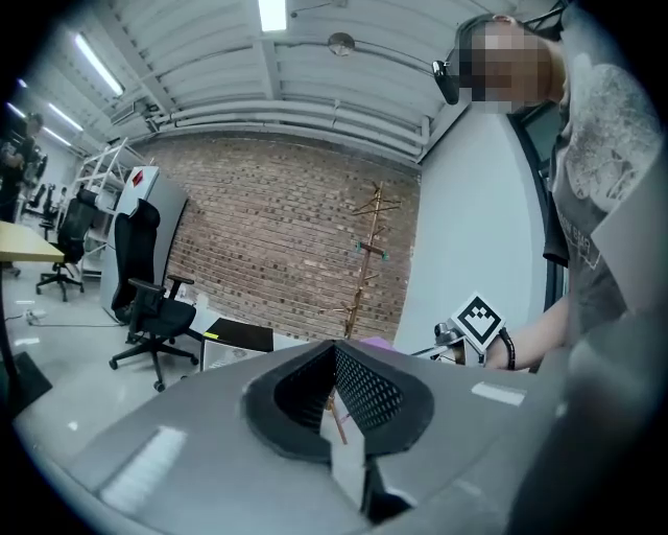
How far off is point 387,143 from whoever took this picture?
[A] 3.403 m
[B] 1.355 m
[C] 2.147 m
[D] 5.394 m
B
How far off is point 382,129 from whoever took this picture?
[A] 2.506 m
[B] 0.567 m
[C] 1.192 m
C
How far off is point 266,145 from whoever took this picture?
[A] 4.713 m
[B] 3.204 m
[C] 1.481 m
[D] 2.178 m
C
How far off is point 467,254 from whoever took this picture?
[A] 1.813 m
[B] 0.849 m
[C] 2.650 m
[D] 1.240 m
B
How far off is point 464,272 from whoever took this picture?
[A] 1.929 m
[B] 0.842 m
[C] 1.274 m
B
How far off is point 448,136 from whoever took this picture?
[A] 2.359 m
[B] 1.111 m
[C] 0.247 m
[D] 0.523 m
B
